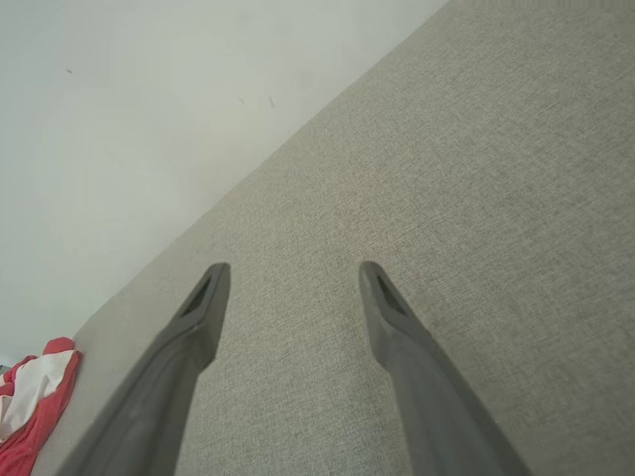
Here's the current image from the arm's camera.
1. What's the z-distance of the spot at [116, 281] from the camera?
~72.7 cm
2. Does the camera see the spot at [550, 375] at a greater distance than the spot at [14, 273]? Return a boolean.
false
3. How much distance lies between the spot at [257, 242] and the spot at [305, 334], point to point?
~11.0 cm
